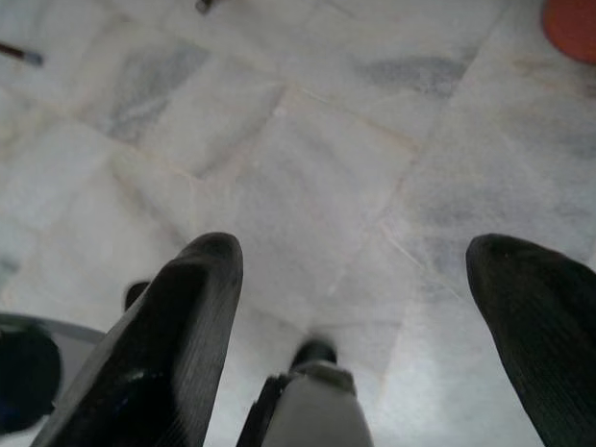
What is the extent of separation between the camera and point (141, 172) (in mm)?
744

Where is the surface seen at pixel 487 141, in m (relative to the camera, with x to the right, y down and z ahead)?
(0.335, -0.144, 0.681)

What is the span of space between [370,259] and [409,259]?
6.4 centimetres

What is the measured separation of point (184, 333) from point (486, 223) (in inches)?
26.85

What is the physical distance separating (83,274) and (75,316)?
0.077 metres

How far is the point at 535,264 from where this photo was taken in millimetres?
75

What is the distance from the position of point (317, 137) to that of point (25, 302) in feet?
2.069

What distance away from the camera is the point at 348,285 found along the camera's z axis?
2.141 feet

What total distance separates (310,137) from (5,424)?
0.574 meters

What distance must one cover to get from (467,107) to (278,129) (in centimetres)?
34.7

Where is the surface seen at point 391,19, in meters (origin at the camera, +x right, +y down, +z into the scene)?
(0.184, -0.399, 0.753)

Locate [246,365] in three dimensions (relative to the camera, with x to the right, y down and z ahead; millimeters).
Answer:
(-85, 236, 643)

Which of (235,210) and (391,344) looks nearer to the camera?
(391,344)

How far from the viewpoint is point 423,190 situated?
674 mm

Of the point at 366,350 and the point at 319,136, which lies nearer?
the point at 366,350

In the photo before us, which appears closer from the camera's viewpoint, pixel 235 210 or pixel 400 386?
pixel 400 386

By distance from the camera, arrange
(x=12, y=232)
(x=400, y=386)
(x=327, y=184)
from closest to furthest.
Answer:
(x=400, y=386) < (x=327, y=184) < (x=12, y=232)

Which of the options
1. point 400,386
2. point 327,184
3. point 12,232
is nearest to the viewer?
point 400,386

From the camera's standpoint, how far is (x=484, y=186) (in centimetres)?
66.5

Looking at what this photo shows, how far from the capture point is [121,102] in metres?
0.791

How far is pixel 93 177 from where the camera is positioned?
2.493ft

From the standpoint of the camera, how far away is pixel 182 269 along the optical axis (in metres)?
0.071

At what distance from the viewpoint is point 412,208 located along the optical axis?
2.197 ft
